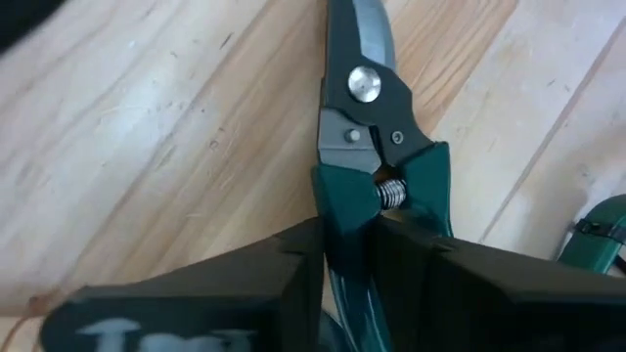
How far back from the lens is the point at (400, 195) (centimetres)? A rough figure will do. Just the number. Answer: 10
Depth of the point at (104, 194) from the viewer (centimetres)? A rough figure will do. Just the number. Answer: 10
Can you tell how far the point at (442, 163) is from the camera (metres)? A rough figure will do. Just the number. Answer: 0.11
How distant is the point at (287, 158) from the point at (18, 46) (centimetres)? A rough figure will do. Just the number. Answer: 9
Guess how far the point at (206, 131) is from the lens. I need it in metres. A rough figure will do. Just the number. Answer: 0.11
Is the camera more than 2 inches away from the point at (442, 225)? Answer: yes
